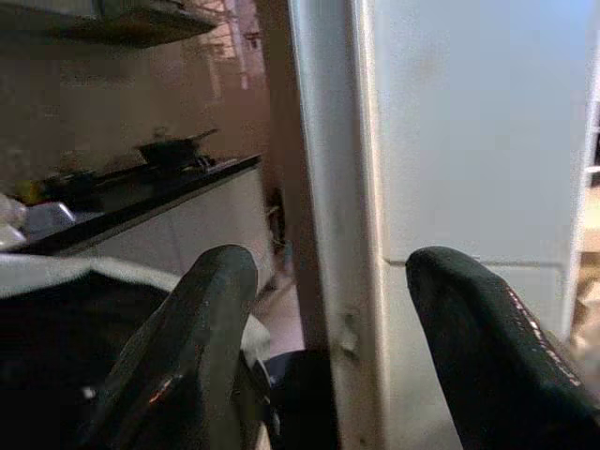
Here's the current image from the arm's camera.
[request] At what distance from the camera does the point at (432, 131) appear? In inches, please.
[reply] The depth is 10.5 inches.
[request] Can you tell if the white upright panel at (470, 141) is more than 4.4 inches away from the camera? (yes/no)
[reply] yes
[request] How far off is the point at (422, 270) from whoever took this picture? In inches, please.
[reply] It's about 3.7 inches away.
